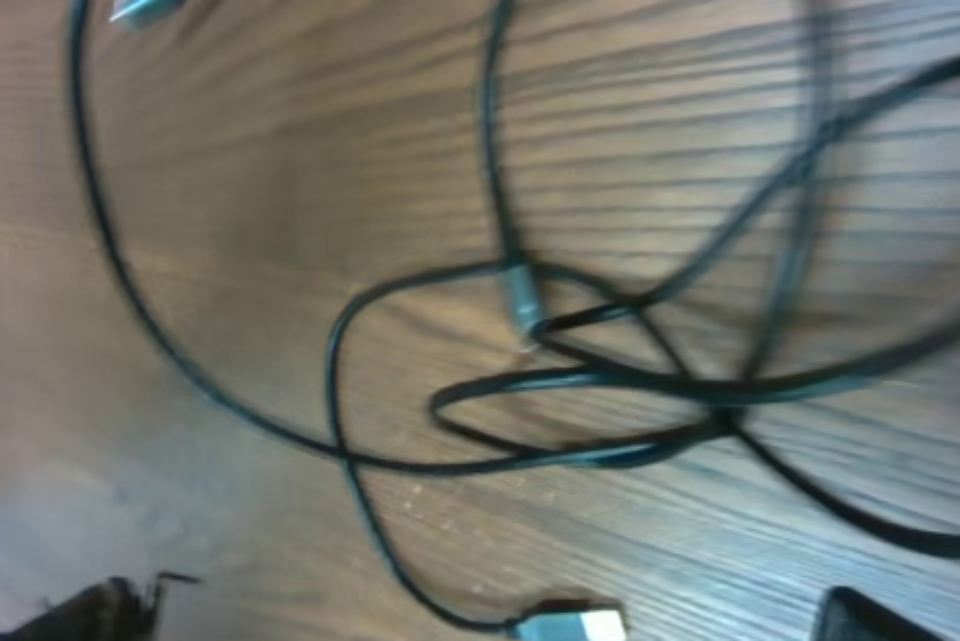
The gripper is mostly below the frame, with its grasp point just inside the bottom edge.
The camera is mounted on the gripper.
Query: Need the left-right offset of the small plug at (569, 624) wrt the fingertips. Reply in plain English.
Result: For the fingers to line up with the small plug at (569, 624), the hand should shift 2.8 cm to the right.
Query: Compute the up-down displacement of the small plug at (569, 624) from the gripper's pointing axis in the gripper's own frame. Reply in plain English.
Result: To bring the jaws onto the small plug at (569, 624) vertically in the wrist view, the gripper should travel 13.2 cm down.
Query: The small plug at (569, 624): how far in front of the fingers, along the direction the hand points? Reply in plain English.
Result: Projected onto the approach axis, the distance from the fingertips to the small plug at (569, 624) comes to 13.2 cm.
